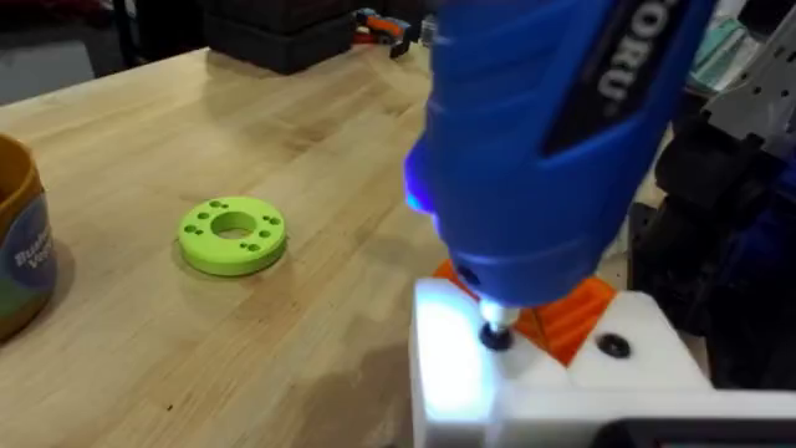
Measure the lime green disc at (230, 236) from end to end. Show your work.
Real size ≈ 8.4 cm
Opposite edges: (179, 236), (285, 236)
Size in the image = 285 − 179 = 106 px
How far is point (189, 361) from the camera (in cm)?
30.6
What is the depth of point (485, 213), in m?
0.115
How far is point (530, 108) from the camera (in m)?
0.099
